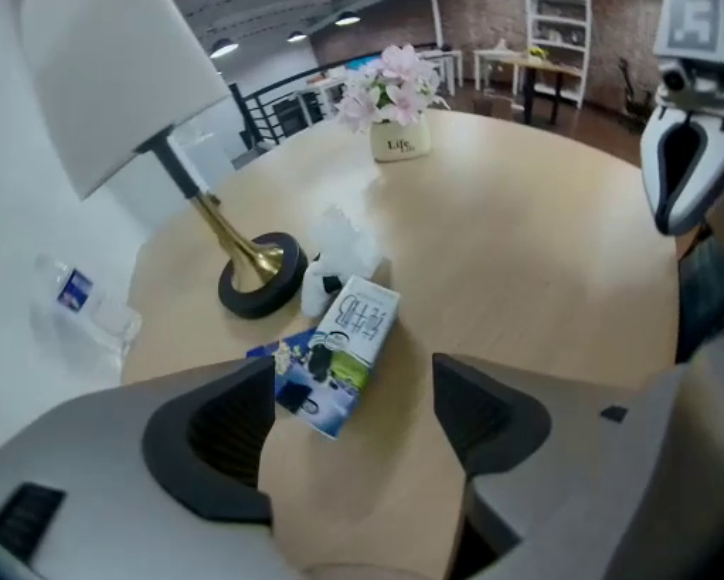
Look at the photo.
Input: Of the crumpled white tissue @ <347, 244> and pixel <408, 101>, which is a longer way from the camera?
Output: pixel <408, 101>
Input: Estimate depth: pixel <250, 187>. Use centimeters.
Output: 45.9 cm
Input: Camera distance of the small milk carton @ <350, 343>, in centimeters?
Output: 15.7 cm
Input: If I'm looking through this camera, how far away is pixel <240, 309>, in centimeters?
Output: 23.3 cm
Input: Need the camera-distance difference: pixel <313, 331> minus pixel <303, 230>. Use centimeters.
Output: -10.5 cm
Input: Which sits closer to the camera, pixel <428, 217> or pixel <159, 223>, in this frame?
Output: pixel <428, 217>
